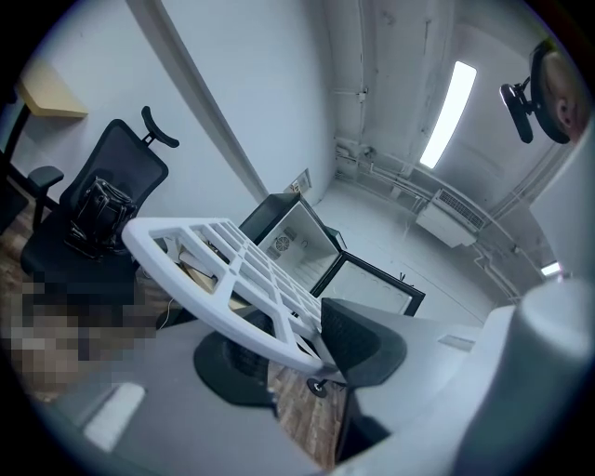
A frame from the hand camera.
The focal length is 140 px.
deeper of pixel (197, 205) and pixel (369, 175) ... Pixel (369, 175)
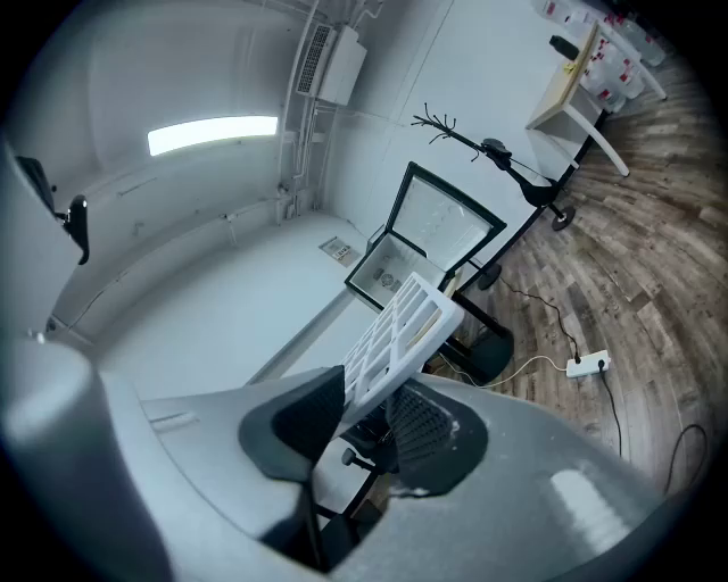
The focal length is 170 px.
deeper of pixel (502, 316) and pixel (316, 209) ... Pixel (316, 209)
